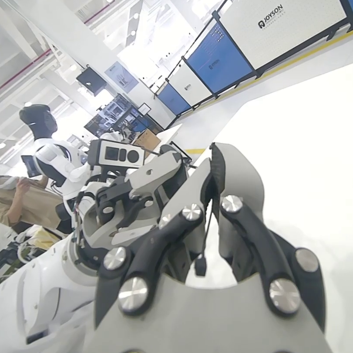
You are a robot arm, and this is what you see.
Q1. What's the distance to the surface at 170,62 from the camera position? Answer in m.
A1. 5.127m

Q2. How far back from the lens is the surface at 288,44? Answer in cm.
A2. 191.1cm

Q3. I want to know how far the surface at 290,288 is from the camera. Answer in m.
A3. 0.056m

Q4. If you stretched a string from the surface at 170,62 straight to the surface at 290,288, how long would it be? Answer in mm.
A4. 5946mm

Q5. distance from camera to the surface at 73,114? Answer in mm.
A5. 5319mm

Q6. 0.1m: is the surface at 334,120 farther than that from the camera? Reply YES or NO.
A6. YES

